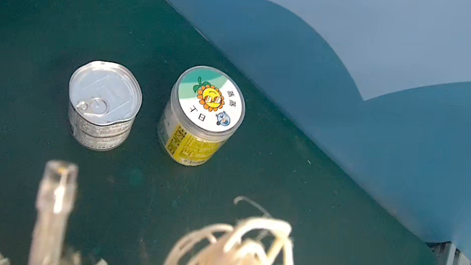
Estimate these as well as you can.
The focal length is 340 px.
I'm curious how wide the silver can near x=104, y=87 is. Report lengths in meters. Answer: About 0.070 meters, judging by the image.
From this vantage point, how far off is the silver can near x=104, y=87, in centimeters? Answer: Around 35.1 centimeters.
